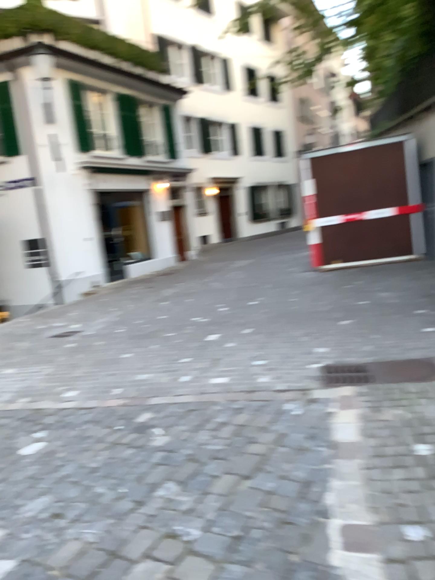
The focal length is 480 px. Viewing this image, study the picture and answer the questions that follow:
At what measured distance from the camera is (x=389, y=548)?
193 centimetres

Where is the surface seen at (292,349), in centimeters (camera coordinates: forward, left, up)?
(477, -76, -65)

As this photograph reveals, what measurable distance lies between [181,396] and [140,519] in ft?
5.39

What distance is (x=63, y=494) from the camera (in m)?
2.62

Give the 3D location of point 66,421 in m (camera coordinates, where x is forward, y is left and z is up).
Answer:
(3.69, 1.16, -1.06)

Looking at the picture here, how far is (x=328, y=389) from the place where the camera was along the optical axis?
3678mm

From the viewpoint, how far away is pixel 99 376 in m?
4.70

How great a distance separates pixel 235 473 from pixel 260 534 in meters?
0.53

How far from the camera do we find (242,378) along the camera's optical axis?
4.17 metres

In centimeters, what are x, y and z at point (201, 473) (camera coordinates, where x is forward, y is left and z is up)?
(266, 8, -105)

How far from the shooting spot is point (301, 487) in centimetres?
242

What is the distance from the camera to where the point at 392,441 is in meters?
2.76

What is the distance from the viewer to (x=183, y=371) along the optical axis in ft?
14.9

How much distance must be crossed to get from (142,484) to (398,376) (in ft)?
7.24

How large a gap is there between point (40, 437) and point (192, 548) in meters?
1.82

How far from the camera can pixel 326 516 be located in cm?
217
